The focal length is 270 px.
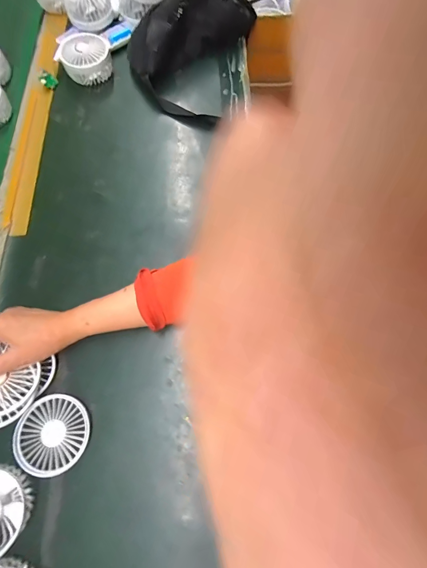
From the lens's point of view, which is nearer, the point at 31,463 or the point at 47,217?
the point at 31,463

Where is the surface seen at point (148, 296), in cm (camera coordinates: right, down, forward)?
(-8.1, 1.5, 33.2)

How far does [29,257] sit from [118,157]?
219 millimetres

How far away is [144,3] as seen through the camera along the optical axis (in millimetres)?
493

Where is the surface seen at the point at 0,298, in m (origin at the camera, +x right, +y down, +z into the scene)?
(-0.308, 0.021, 0.386)

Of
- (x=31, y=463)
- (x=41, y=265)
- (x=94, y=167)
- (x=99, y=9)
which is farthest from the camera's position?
(x=99, y=9)

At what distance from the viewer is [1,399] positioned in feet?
1.013

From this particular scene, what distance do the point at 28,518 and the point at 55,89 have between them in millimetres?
664

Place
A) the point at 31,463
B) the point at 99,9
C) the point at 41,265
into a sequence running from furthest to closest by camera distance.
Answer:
the point at 99,9 > the point at 41,265 > the point at 31,463

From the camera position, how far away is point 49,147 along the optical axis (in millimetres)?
462

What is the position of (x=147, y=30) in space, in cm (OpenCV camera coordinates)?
(-11.1, -42.9, 45.0)

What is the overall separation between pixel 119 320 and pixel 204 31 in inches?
21.21

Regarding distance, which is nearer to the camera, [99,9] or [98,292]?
[98,292]

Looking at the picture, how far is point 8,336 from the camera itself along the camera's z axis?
1.010 ft

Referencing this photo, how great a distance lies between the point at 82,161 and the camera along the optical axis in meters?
0.448

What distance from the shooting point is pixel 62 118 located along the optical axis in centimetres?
48.4

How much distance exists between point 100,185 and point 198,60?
31.6cm

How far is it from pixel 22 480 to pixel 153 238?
34.9 centimetres

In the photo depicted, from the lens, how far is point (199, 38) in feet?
1.604

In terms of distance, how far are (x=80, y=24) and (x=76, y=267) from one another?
18.80 inches

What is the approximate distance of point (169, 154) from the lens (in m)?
0.472

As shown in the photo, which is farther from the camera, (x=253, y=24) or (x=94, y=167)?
(x=253, y=24)

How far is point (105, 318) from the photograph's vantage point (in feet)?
1.092
